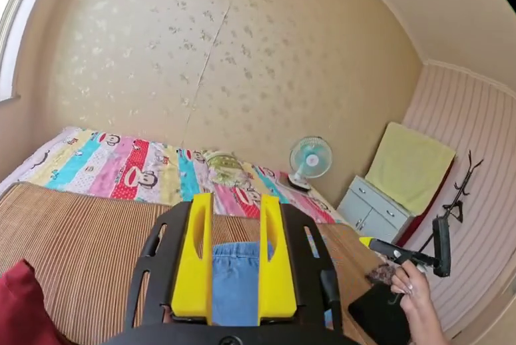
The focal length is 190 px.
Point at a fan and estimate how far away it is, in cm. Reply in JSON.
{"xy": [310, 158], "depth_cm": 162.4}
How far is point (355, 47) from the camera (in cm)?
140.9
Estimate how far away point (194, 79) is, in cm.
130.4
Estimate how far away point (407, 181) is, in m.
1.759
